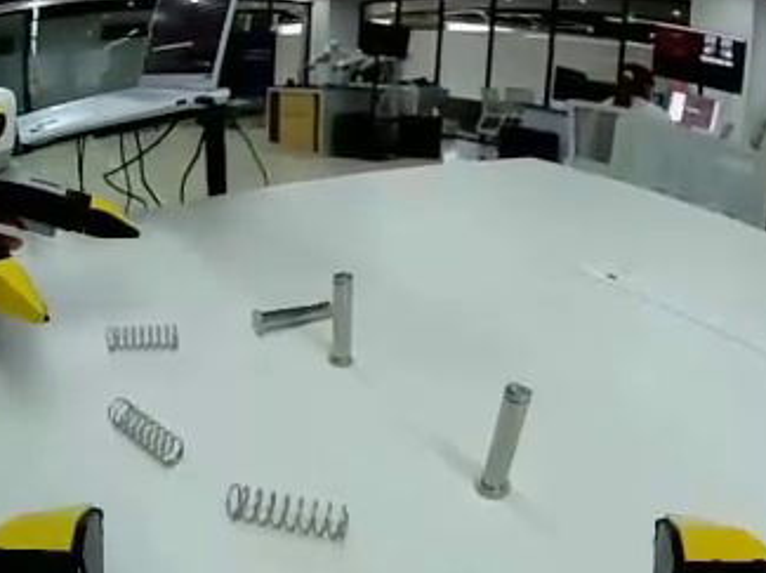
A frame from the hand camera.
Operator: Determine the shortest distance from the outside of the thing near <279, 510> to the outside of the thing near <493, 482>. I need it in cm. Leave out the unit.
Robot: 6.4
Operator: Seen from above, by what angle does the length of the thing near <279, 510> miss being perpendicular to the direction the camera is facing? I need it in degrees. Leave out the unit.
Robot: 8
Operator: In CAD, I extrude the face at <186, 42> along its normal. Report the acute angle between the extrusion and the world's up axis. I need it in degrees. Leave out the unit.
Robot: 77
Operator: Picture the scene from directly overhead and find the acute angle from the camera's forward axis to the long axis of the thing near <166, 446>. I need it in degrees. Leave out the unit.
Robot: 61
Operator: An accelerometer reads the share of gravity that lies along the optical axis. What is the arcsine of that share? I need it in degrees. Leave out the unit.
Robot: 24
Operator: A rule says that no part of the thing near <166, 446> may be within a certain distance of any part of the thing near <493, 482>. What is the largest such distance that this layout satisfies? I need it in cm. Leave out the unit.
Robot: 14.4
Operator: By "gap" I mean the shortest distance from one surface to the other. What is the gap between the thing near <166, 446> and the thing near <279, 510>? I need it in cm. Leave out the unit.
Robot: 3.8
